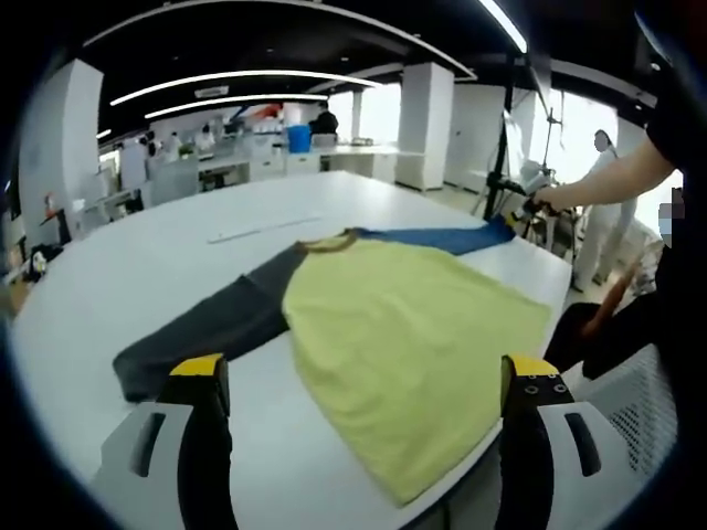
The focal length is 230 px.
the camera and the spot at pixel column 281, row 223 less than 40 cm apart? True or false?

False.

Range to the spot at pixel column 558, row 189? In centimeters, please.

35.0 cm.

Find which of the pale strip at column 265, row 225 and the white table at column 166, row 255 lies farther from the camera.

The pale strip.

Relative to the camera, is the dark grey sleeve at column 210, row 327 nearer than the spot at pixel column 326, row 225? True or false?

True.

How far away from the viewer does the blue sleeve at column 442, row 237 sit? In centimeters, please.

51.4 cm.

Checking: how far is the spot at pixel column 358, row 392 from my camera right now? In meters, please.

0.199 m.

